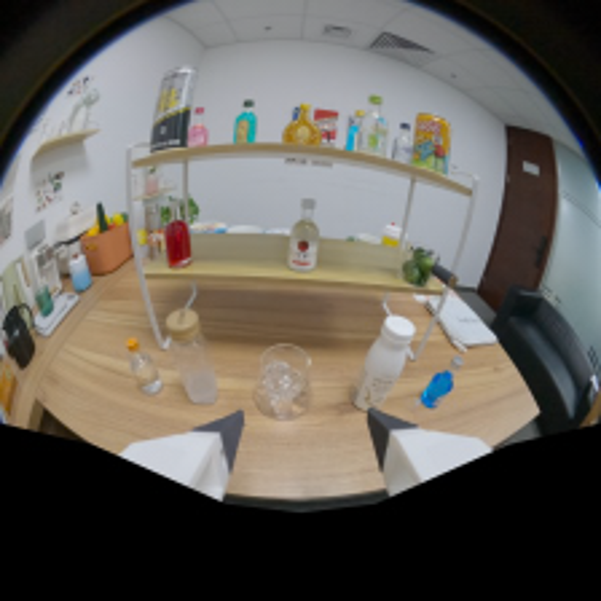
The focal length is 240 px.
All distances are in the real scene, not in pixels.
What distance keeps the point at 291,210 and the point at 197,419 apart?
2005 millimetres

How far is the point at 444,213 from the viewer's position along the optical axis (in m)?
2.02

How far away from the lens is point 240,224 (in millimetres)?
2055

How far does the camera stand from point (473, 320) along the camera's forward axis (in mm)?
524

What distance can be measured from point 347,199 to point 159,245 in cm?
173.9

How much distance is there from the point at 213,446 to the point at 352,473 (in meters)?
0.24

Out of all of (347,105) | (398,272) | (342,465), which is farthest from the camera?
(347,105)

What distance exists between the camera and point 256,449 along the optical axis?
25.3cm

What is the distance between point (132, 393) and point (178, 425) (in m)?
0.11

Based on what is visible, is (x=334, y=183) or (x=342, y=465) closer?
(x=342, y=465)

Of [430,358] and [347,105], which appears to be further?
[347,105]

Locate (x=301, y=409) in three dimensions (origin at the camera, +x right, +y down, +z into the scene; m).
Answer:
(0.002, 0.146, 0.297)

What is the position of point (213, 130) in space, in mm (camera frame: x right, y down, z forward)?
(-773, -1525, 1539)

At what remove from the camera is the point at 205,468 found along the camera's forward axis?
0.221 ft

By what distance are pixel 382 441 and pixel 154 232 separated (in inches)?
32.88

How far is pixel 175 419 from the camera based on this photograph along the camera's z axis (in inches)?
10.50

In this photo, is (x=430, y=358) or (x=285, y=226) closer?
(x=430, y=358)

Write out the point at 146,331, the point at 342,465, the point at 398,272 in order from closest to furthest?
the point at 342,465
the point at 398,272
the point at 146,331

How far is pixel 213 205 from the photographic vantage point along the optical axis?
1.94m

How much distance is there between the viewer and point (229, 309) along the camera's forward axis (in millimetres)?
504

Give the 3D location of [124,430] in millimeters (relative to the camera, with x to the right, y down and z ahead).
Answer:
(-255, 187, 223)

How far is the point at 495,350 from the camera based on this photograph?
0.45m

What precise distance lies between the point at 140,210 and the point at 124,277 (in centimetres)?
24.2
